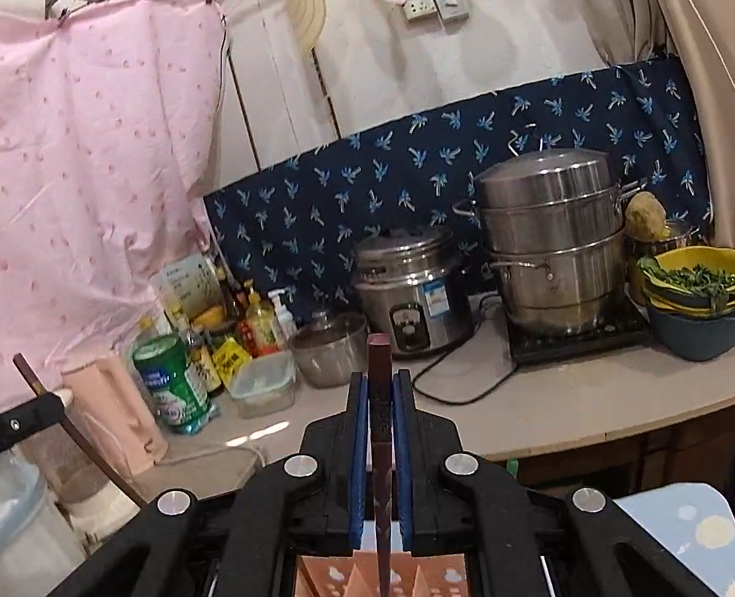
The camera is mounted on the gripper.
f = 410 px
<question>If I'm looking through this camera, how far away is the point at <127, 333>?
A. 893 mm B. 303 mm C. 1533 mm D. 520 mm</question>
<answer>A. 893 mm</answer>
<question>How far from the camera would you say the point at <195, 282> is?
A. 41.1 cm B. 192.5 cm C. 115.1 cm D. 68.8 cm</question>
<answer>C. 115.1 cm</answer>
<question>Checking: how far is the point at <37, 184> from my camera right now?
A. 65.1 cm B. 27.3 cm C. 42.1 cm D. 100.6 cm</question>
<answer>A. 65.1 cm</answer>
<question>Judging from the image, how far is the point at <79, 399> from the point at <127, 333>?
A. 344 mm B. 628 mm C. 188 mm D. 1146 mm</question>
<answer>A. 344 mm</answer>
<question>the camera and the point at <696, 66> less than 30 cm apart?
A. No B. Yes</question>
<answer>A. No</answer>
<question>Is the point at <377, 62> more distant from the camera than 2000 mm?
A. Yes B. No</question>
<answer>B. No</answer>
